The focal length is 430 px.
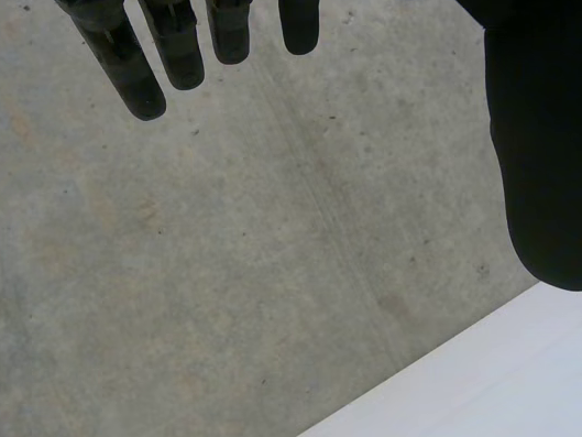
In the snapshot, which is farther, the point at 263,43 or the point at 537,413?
the point at 263,43

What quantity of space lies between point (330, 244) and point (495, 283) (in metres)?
0.315

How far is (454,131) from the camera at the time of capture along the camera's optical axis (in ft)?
2.461

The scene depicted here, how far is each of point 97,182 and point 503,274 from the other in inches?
27.16

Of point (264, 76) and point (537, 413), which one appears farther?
point (264, 76)

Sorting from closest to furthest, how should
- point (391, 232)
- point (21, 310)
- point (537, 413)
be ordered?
point (537, 413), point (21, 310), point (391, 232)

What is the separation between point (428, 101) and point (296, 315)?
430mm

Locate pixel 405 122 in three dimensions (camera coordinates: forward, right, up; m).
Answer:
(0.733, 0.197, 0.165)

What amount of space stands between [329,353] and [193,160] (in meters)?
0.372

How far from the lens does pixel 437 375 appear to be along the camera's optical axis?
0.635 m

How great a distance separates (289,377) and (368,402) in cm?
12.7

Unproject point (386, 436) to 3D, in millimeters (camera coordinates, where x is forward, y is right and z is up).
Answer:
(557, 125, -284)

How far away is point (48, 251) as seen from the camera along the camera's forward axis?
0.621 meters

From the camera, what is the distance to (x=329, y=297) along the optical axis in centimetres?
69.5

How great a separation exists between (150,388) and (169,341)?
71 millimetres

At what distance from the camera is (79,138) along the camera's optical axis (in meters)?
0.635

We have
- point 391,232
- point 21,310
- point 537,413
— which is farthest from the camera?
point 391,232

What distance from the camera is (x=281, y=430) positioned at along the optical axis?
0.671 metres

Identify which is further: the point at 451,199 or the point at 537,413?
the point at 451,199

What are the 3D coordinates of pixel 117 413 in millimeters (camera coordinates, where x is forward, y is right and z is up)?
(629, -248, -278)

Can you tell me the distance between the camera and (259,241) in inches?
26.67

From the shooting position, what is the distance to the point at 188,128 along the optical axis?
2.178ft

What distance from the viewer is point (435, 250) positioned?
733 mm
